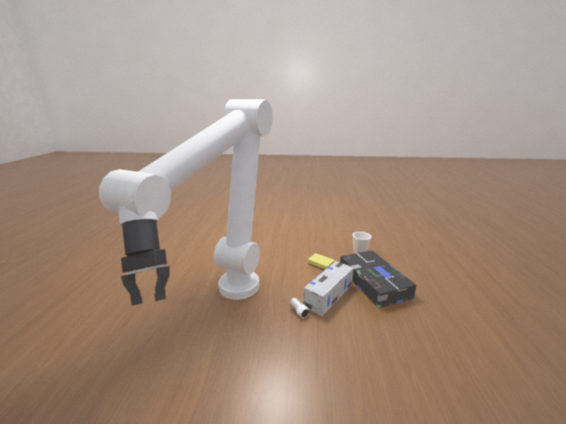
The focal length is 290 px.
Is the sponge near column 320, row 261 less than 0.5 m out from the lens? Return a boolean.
False
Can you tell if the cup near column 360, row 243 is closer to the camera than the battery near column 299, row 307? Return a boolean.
False
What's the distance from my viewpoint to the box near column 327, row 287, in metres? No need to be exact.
About 0.92 m
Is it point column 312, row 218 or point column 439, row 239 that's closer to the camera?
Point column 439, row 239
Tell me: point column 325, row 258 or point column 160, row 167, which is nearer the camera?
Point column 160, row 167
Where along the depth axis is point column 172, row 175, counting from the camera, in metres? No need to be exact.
About 0.72 m
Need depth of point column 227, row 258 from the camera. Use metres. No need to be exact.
About 0.95 m
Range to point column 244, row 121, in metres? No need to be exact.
About 0.87 m
